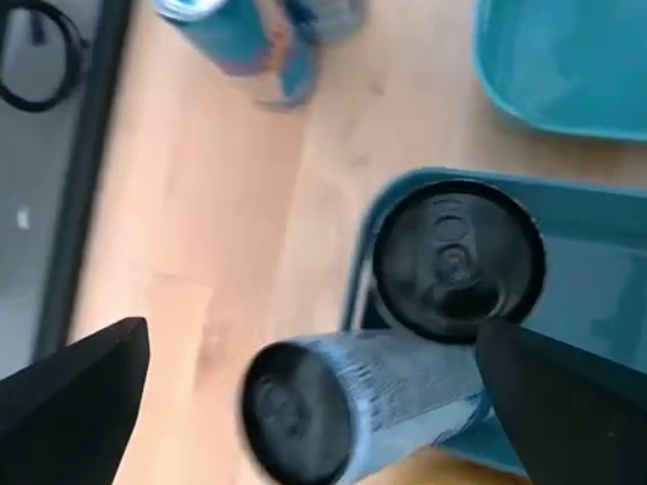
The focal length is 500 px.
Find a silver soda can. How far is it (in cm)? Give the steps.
Location: (354, 395)
Endpoints: (340, 333), (381, 467)
Size in pixels = √((381 − 340)² + (467 − 333)²) = 140 px
Real size ≈ 4.8 cm
Distance from the camera = focal length × real size ÷ size in pixels = 500 × 4.8 ÷ 140 = 17.1 cm
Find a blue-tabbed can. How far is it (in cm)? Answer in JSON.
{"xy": [222, 6], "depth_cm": 21.9}
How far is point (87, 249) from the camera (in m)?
0.39
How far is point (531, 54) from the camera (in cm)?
29.1
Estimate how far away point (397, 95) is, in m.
0.32
